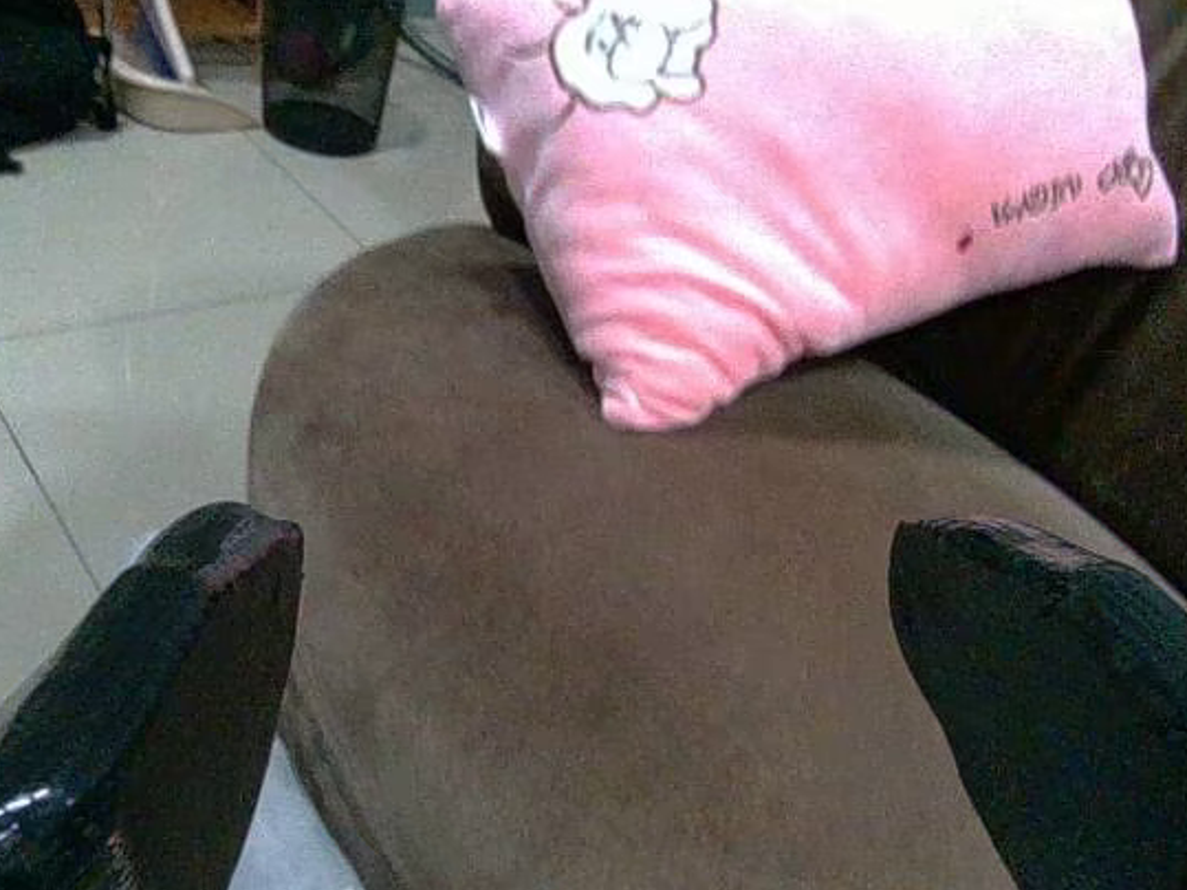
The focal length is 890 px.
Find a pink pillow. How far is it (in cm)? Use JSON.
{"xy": [776, 159], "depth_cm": 42.3}
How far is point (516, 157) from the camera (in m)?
0.448
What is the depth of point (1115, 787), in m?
0.068
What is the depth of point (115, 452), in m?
0.893
